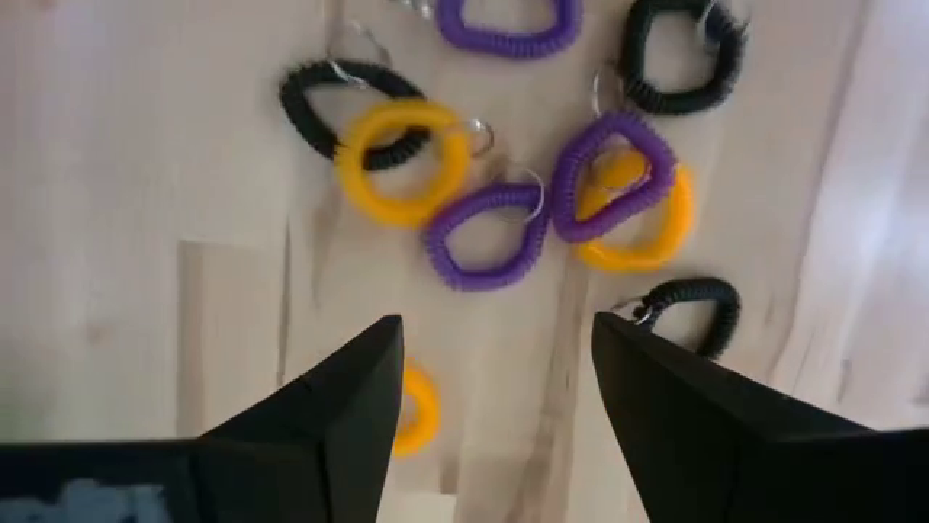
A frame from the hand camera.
Estimate the distance from the fingertips to the spring keychains at (486, 231).
Answer:
9.2cm
